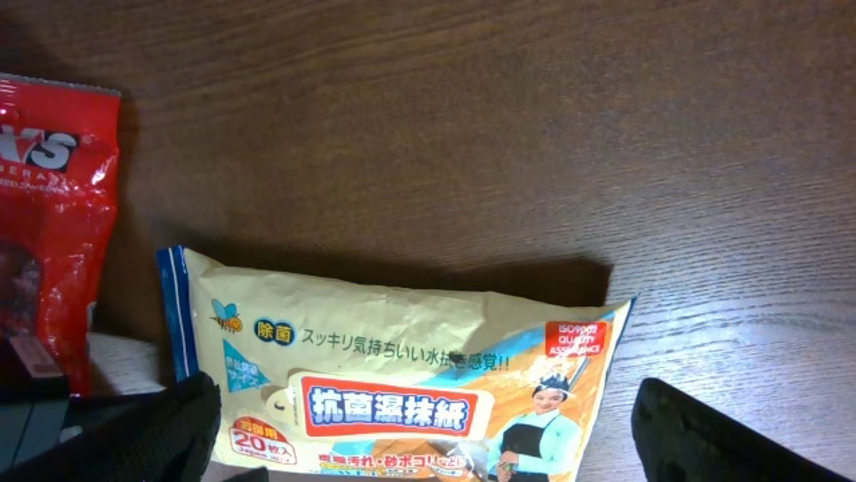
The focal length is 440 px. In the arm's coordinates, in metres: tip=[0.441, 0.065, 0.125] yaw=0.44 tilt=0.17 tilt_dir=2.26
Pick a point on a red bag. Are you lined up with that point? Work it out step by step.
Red bag: at (58, 115)
Where the gripper would land: (436, 241)
Gap right in the image ≈ -0.180 m
Gap up in the image ≈ 0.062 m
Image right, in the arm's axes = (cos(yaw), sin(yaw)) = (cos(0.44), sin(0.44)) = (0.905, 0.426)
Image up, in the arm's axes = (-sin(yaw), cos(yaw)) = (-0.426, 0.905)
Move = gap right * image right + gap up * image up = -0.180 * (0.905, 0.426) + 0.062 * (-0.426, 0.905) = (-0.189, -0.021) m
Goal = tip + move = (0.441, 0.065) + (-0.189, -0.021) = (0.252, 0.044) m
Length of the move = sqrt((-0.189)^2 + (-0.021)^2) = 0.190 m
Lined up (within 0.02 m)? 0.190 >= 0.02, so no
